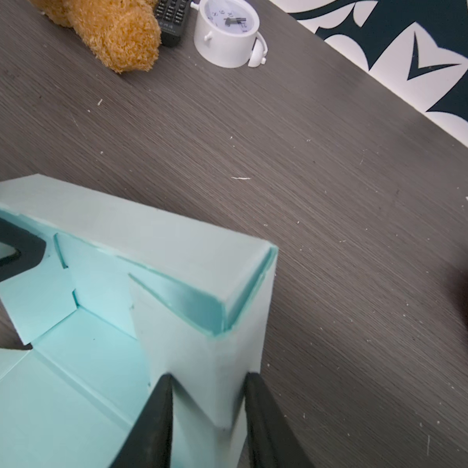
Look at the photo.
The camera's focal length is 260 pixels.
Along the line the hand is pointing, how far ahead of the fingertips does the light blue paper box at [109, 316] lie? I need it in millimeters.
Approximately 86 mm.
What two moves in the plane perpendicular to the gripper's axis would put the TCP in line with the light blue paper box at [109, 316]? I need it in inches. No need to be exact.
Left by 3 in, then down by 2 in.
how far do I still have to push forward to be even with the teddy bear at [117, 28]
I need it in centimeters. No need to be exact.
Approximately 26 cm.
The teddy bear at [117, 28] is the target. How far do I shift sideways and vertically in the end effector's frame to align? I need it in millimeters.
Left by 90 mm, then up by 145 mm.
